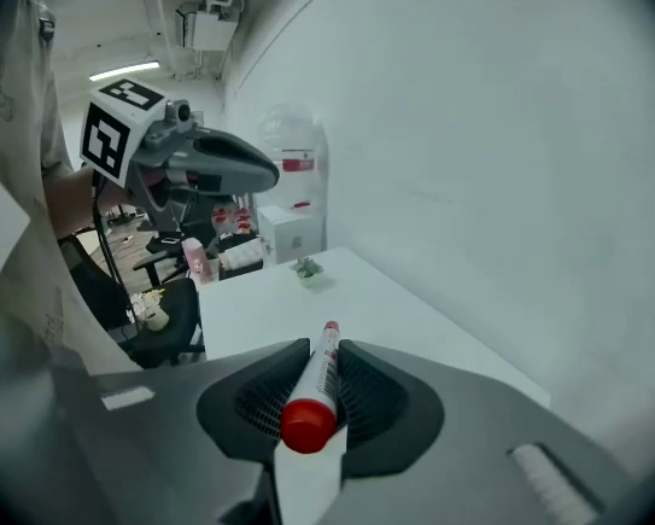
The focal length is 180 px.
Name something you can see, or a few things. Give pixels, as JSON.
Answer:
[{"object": "marker", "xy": [320, 369]}]

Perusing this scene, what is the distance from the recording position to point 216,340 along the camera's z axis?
38.7 cm

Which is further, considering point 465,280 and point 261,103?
point 261,103

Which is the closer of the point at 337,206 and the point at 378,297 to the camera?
the point at 378,297

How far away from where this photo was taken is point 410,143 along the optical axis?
0.456 metres

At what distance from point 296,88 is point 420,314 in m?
1.314

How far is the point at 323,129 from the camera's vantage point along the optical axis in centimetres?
74.9

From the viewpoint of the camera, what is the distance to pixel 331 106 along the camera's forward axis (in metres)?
0.659

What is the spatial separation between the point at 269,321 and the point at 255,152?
40.2 cm

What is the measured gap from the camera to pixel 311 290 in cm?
56.9

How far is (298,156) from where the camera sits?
742mm

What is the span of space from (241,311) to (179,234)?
1658 mm

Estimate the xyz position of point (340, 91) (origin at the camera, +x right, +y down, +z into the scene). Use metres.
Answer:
(0.054, -0.714, 0.583)

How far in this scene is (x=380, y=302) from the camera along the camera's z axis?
0.538m

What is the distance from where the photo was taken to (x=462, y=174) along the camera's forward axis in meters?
0.371

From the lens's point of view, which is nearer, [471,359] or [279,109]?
[471,359]

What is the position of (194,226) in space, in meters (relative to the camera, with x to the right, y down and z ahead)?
(-1.119, -0.296, 1.325)

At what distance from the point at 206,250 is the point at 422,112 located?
2.054m
